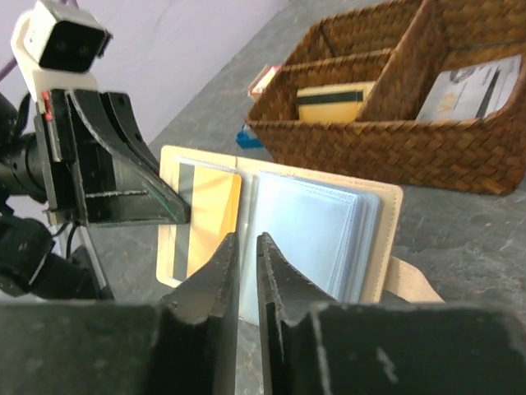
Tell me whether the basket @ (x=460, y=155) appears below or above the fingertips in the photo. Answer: above
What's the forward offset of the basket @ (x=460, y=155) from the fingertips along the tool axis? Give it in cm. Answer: 10.8 cm
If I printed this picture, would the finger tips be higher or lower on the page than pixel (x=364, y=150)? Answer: lower
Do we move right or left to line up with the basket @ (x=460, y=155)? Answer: right
